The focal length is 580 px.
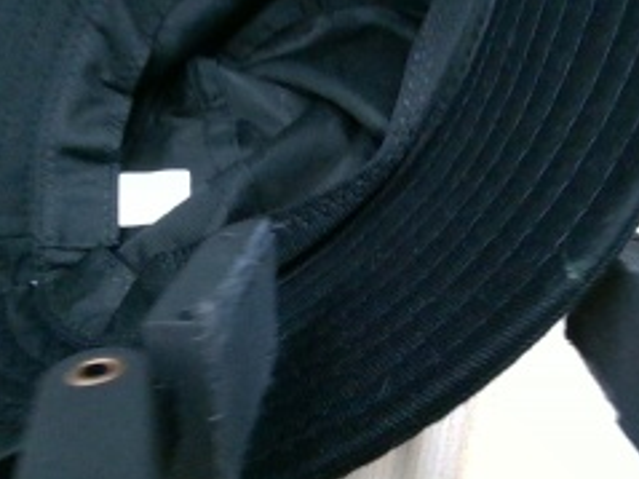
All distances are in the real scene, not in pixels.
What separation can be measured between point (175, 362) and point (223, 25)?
8.20 inches

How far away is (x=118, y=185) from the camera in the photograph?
9.63 inches

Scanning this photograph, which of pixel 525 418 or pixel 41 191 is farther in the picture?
pixel 41 191

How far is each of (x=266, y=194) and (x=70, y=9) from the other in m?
0.106

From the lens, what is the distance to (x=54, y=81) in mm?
237

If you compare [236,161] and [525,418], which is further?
[236,161]

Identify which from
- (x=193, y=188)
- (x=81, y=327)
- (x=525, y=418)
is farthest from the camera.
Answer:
(x=193, y=188)

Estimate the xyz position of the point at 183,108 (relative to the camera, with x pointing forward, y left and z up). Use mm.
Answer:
(256, 58, 57)

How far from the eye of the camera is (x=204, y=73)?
0.834 ft

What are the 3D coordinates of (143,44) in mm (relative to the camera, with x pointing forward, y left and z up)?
(240, 71, 79)

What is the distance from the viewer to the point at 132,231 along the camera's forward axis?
0.779 ft

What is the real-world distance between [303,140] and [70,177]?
93 mm

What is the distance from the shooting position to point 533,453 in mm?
172

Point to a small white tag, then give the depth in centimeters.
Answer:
(153, 194), 24.4 centimeters

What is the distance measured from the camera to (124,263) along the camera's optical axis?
0.232 meters

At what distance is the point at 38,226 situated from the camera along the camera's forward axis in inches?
9.16

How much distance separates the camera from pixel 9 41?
0.233 metres

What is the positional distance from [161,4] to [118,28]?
2.0cm
